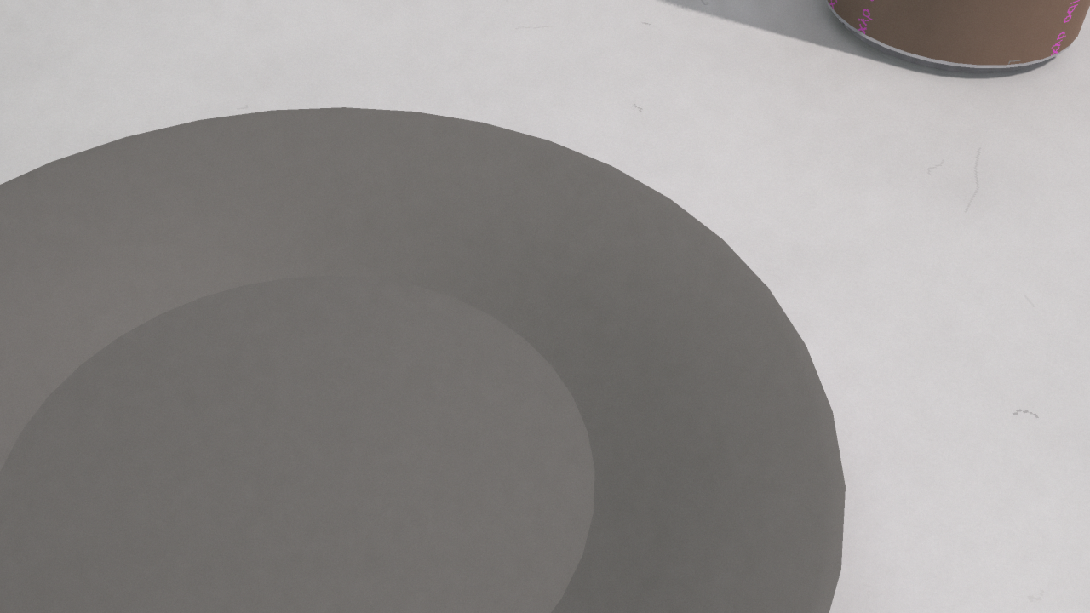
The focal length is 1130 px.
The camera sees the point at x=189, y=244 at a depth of 23.6 cm.
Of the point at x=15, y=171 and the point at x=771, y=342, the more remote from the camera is the point at x=15, y=171.
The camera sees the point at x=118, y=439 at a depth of 20.4 cm.
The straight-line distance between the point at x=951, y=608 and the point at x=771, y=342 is 5.4 cm.
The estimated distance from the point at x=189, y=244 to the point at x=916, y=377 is 15.2 cm.
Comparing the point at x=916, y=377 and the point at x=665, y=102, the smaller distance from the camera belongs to the point at x=916, y=377.
